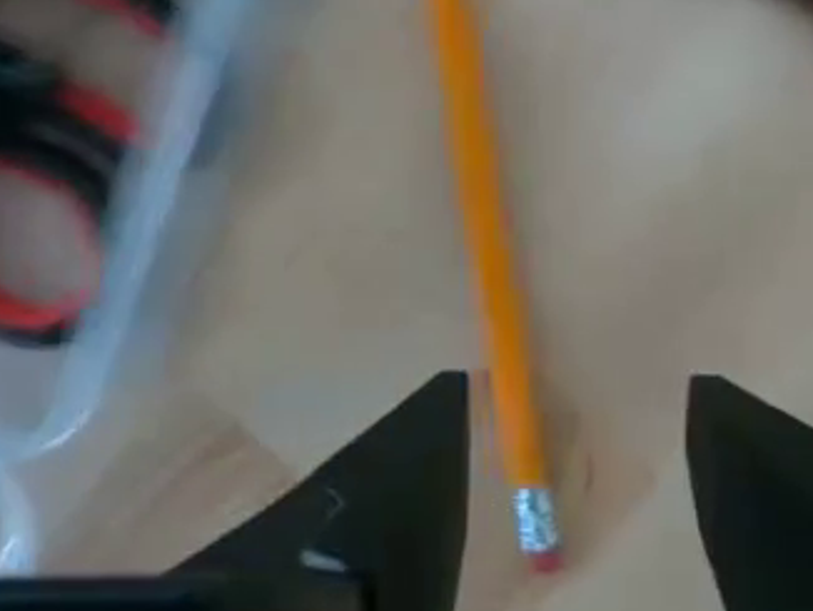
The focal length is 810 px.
Work out how much the end effector should move sideways and vertically to point at the orange pencil seen at column 467, row 163. (Unit: centimeters)
1.8cm left, 2.0cm up
Tell me the distance from the camera to the orange pencil seen at column 467, row 163. (Unit: centimeters)
15.8cm
